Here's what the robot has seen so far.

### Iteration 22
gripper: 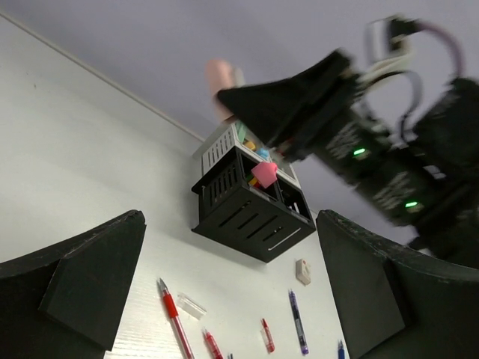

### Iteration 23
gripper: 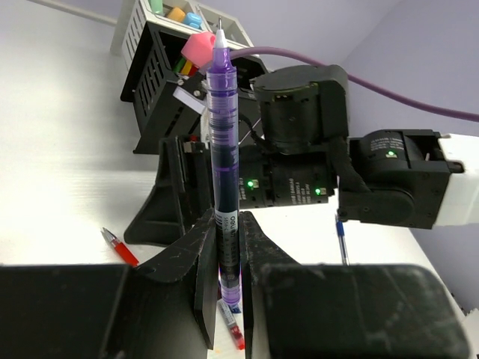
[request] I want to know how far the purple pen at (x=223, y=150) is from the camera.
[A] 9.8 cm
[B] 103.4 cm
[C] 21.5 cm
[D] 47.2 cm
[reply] A
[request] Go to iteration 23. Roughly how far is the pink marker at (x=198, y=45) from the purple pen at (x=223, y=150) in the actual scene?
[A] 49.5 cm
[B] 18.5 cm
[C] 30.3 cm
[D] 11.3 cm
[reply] C
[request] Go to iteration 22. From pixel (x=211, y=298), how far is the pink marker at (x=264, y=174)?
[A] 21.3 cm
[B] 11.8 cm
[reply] A
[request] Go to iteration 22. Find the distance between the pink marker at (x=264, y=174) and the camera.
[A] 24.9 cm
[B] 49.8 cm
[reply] B
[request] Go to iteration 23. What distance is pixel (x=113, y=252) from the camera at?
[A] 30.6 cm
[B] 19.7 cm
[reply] A
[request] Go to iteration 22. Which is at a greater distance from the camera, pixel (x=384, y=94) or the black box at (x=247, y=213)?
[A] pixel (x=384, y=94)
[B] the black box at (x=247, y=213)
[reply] A
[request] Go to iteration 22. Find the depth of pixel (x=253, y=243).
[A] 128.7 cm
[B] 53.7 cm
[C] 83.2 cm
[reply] B
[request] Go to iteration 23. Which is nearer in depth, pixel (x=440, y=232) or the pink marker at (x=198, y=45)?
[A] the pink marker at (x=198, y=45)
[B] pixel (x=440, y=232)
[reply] A
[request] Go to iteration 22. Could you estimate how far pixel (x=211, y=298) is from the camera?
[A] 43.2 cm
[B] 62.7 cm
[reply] A
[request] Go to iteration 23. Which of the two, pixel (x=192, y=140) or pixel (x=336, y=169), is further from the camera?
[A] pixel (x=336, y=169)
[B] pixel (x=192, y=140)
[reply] B
